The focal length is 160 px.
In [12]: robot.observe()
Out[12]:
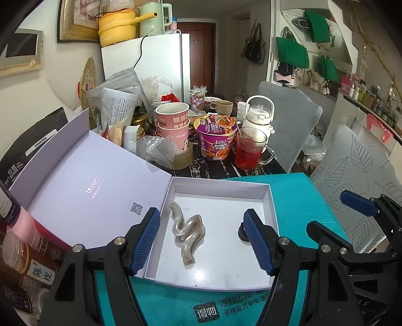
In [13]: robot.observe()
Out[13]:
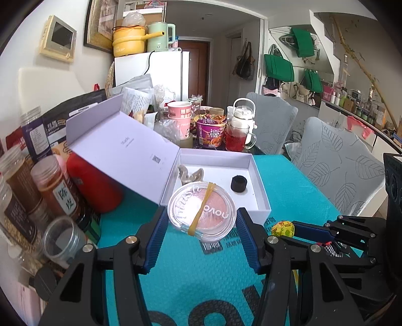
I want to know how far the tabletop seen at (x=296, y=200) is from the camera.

0.37 m from the camera.

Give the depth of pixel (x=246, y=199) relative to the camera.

Roughly 0.37 m.

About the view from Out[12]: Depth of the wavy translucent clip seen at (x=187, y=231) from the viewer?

Approximately 0.26 m.

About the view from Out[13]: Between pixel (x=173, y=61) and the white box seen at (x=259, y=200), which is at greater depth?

Pixel (x=173, y=61), it's more distant.

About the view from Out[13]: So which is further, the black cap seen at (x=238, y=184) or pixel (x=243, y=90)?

My answer is pixel (x=243, y=90).

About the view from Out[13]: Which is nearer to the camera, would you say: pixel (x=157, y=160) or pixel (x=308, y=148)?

Pixel (x=157, y=160) is the nearer one.

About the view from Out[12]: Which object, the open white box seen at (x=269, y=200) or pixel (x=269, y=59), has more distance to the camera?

Pixel (x=269, y=59) is farther.

